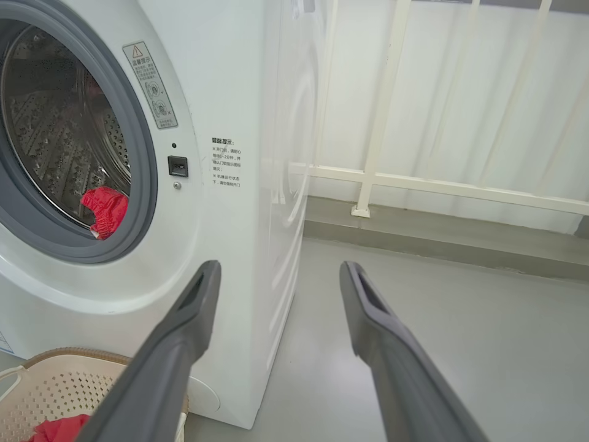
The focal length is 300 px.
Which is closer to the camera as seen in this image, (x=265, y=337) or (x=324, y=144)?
(x=265, y=337)

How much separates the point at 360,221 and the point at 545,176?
659 mm

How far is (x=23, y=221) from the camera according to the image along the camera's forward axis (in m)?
0.403

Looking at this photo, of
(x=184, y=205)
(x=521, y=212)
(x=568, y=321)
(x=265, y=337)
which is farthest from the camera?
(x=521, y=212)

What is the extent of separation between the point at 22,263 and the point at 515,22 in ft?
4.510

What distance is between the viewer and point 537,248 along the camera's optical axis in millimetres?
1179

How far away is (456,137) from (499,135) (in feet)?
0.415

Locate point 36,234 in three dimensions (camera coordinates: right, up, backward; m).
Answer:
(-0.382, -0.020, -0.401)

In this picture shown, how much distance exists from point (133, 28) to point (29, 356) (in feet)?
2.080

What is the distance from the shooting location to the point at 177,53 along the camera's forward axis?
0.245m

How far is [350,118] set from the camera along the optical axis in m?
1.074

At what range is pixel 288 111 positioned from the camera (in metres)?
0.346

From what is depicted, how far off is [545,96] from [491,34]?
0.276m

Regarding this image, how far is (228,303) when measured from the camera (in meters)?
0.359

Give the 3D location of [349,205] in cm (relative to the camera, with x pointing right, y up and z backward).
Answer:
(22.0, 6.5, -125.1)

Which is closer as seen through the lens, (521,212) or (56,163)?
(56,163)

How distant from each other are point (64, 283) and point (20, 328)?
0.176 meters

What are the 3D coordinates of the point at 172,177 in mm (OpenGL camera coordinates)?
(-135, 48, -319)

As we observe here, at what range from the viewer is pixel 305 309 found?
0.783 metres

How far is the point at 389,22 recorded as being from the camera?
3.046 ft

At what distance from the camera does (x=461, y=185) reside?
1102 mm

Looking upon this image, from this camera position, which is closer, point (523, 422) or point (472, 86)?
point (523, 422)

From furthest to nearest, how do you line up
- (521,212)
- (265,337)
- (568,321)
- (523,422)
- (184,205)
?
(521,212) > (568,321) > (523,422) > (265,337) > (184,205)
